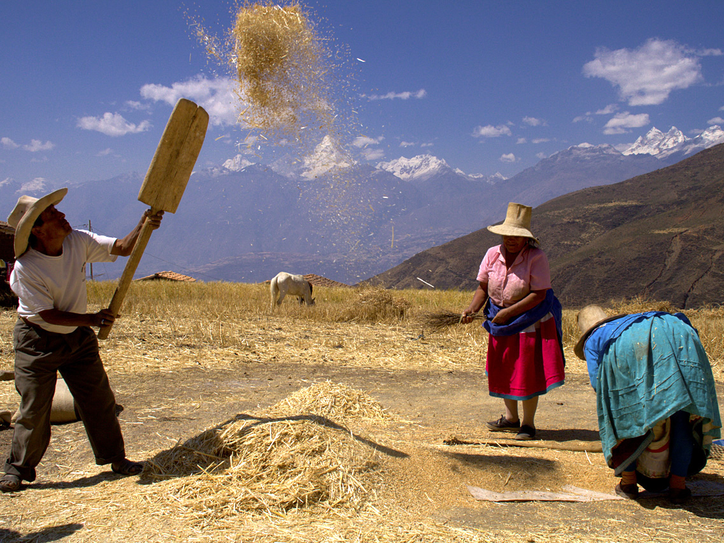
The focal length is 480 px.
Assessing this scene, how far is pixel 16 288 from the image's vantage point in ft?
8.81

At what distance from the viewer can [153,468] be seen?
9.60 feet

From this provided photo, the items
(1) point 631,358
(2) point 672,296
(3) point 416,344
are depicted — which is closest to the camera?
(1) point 631,358

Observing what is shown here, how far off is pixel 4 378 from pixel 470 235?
34.1 meters

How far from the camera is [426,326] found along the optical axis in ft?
16.3

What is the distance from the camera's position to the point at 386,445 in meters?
3.18

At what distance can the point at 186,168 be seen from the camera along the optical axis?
318cm

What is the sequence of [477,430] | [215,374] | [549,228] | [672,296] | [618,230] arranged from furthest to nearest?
[549,228], [618,230], [672,296], [215,374], [477,430]

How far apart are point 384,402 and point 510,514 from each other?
251cm

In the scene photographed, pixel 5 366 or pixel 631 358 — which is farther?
pixel 5 366

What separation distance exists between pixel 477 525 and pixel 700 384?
4.22ft

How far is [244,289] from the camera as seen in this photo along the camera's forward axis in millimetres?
15693

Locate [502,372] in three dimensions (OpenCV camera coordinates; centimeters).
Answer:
(111, 79, 378)

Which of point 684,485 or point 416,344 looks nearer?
point 684,485

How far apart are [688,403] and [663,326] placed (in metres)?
0.38

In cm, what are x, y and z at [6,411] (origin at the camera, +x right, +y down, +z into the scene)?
(-279, 110, 377)

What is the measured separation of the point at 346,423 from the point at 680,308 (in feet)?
64.0

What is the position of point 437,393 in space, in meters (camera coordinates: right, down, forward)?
(0.84, 1.37, 5.38)

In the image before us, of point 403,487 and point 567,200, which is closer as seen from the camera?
point 403,487

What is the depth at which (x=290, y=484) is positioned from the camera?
8.37 feet

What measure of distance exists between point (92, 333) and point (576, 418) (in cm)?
407

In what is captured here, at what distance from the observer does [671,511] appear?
2.49 m

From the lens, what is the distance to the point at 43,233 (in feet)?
8.83
